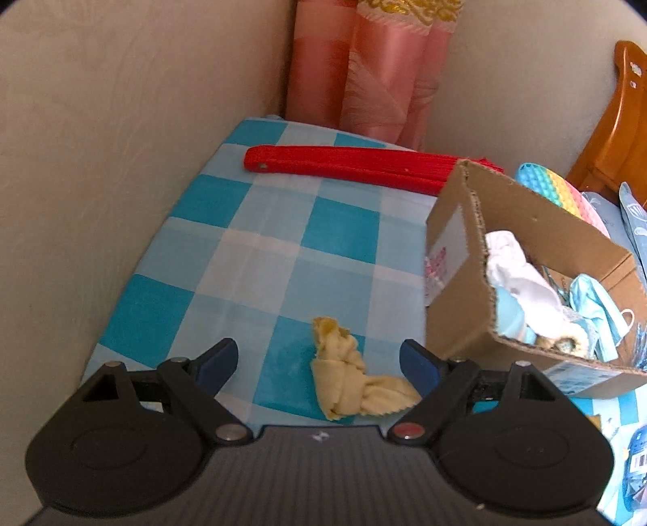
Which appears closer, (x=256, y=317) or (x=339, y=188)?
(x=256, y=317)

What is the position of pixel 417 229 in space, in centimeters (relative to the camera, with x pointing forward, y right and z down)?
(24.4, 8.2, -3.6)

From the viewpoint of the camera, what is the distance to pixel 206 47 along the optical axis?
0.591 ft

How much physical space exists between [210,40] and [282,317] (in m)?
0.23

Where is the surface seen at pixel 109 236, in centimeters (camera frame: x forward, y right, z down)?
(15.3, -13.0, -2.2)

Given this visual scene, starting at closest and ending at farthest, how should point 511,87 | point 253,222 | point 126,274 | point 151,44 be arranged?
1. point 151,44
2. point 126,274
3. point 253,222
4. point 511,87

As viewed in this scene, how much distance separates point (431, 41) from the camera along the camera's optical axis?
0.33 metres

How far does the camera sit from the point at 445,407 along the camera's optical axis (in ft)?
0.22

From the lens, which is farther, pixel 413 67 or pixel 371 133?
pixel 371 133

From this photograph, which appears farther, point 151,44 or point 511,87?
point 511,87

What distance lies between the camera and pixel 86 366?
141 millimetres

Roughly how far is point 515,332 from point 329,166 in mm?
202

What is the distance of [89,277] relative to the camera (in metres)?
0.14

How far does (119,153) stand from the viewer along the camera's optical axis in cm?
13.9

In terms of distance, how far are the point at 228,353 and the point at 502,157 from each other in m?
1.17

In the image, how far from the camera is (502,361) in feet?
0.41

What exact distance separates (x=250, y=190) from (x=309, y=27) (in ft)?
0.96

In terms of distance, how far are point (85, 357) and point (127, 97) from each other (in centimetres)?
15.9

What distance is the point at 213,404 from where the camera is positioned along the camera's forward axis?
70 mm

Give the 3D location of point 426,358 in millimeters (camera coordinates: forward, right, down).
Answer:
(113, 43, 35)

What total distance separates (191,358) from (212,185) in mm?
153

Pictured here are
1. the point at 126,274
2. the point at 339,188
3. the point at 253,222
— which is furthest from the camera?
the point at 339,188

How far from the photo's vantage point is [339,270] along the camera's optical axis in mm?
209
